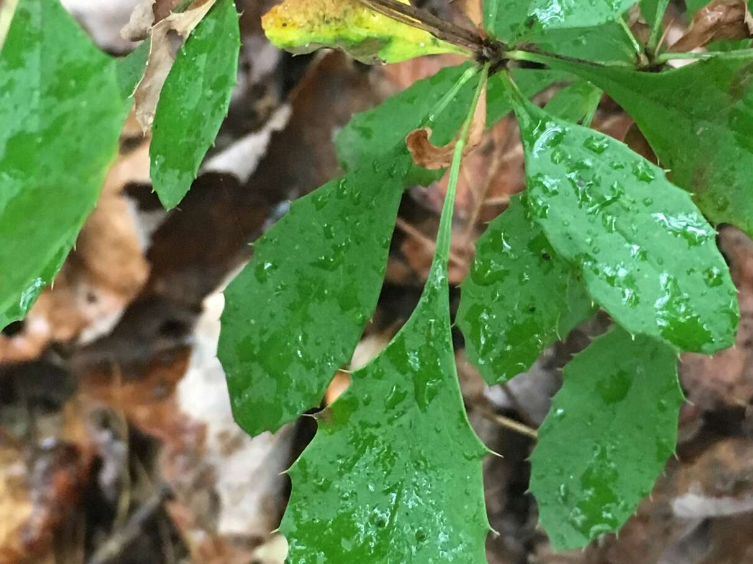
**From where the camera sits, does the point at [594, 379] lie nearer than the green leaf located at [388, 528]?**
No.

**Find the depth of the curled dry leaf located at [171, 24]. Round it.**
13 cm.

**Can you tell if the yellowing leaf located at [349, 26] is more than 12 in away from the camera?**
No.

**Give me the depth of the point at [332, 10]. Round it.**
It's about 13 cm away.

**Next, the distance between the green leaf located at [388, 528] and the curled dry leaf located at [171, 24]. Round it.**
roughly 6 cm

